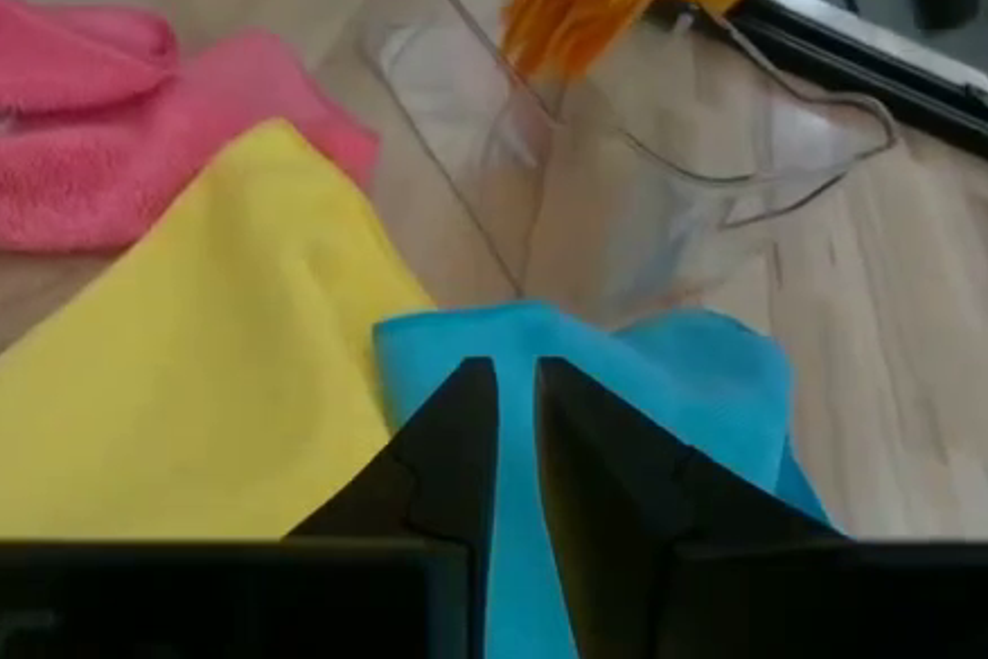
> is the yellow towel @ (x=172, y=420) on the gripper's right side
no
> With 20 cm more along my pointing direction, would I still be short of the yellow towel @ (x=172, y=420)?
no
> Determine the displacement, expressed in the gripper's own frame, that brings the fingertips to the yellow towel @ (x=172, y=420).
left 10.0 cm / down 7.2 cm / forward 10.3 cm
